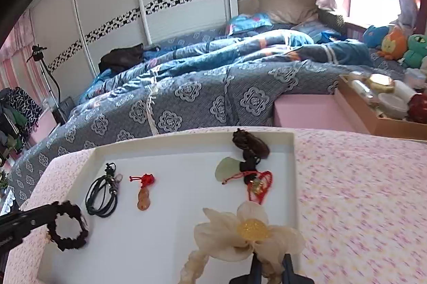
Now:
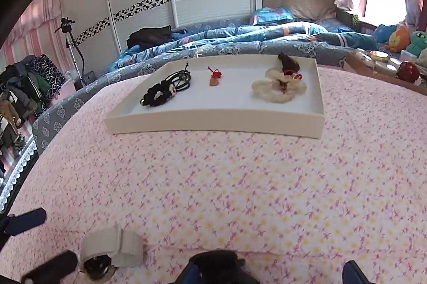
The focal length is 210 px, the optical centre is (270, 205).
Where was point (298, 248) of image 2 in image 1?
out of view
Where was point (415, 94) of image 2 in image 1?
out of view
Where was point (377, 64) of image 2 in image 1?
[380, 101]
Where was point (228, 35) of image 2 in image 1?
[198, 53]
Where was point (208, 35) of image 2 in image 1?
[177, 55]
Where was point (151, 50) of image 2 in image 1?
[119, 77]
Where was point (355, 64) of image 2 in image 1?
[352, 98]
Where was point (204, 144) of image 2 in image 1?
out of view
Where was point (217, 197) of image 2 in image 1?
out of view
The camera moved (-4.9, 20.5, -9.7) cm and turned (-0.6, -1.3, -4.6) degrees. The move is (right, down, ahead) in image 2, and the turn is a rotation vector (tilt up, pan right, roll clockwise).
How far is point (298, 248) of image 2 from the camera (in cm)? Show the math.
Same point in image 1: out of view, so can't triangulate
Depth: about 16.5 cm
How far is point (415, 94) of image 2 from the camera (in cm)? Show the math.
Same point in image 1: out of view, so can't triangulate
Depth: about 36.3 cm
